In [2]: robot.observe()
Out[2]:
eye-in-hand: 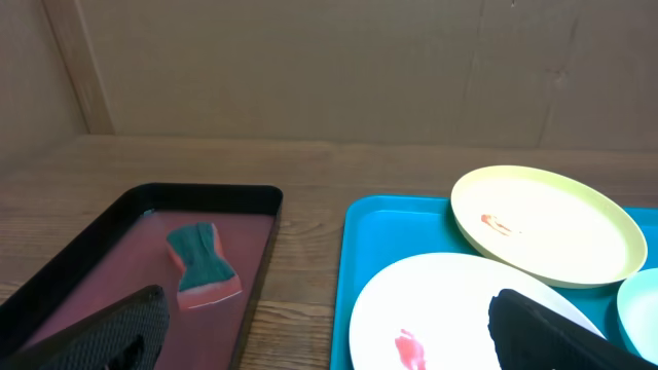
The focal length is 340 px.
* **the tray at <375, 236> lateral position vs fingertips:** right 5.1 cm
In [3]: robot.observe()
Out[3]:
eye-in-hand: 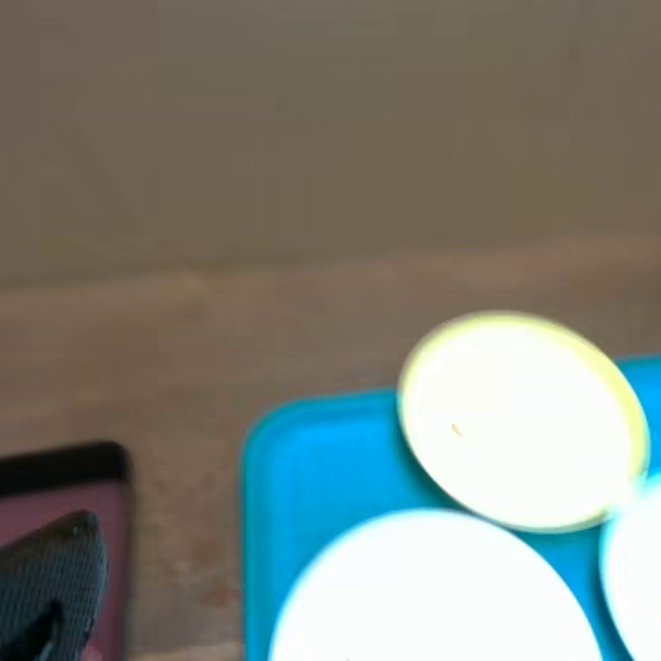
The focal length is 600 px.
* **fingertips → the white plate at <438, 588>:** 31.5 cm
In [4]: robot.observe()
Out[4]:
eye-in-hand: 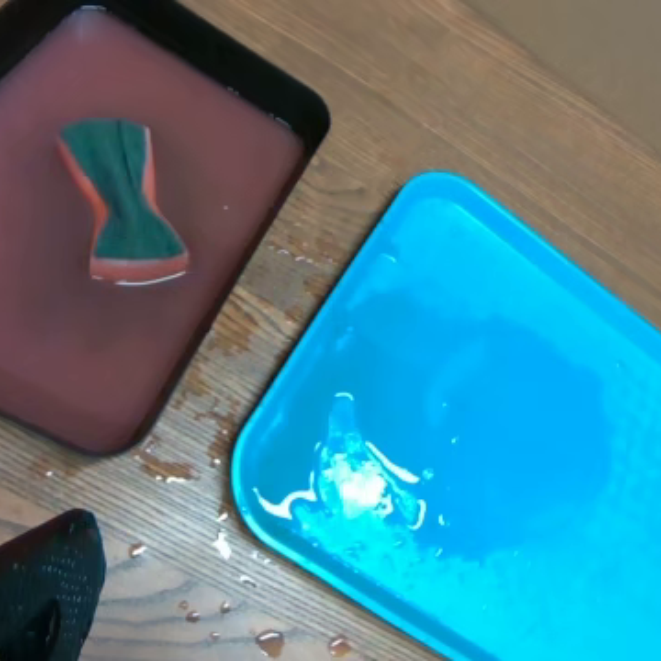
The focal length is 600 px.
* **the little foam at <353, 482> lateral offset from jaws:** left 2.4 cm
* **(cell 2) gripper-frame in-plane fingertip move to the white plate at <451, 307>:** right 10.6 cm, then down 15.0 cm
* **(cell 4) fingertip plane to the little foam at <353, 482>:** 21.5 cm
